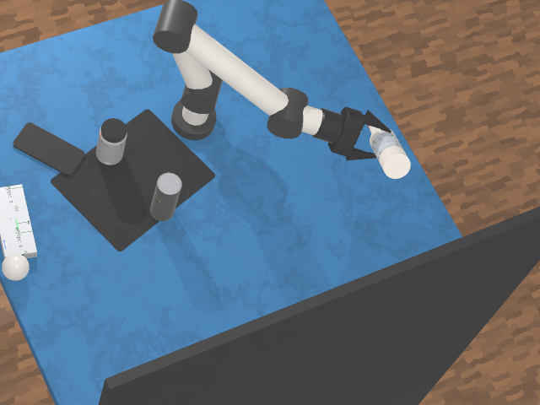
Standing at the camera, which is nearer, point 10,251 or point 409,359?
point 10,251

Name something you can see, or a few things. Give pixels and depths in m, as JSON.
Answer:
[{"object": "can", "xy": [165, 197], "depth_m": 3.040}, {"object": "phone", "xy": [48, 148], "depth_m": 3.162}]

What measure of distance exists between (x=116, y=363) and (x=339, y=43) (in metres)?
0.999

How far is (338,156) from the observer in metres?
3.311

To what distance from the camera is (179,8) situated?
295.1 centimetres

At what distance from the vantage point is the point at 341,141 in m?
3.134

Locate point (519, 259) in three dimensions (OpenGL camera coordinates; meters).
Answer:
(0.514, -0.117, -2.941)

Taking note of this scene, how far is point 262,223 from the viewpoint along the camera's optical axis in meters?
3.190

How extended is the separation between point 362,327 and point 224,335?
0.433 meters

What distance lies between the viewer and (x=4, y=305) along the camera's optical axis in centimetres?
377.2

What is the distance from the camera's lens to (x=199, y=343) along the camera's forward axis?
97.20 inches

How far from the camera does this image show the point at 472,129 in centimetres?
432.7

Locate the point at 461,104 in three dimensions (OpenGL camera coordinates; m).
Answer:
(0.587, 0.301, -4.362)

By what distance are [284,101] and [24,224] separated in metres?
0.618

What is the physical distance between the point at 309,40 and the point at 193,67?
0.489 meters

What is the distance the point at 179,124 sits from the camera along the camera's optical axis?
127.03 inches

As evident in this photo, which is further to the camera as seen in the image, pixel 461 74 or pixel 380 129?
pixel 461 74

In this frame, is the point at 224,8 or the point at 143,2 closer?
the point at 224,8
